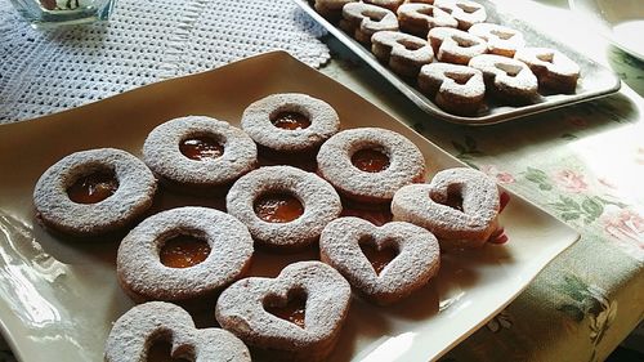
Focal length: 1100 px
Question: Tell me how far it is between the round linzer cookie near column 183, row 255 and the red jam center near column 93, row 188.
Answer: 5 cm

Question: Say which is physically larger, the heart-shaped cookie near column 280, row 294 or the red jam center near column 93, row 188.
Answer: The heart-shaped cookie

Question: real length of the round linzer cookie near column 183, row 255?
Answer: 5 cm

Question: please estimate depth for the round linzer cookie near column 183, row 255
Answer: 43 cm

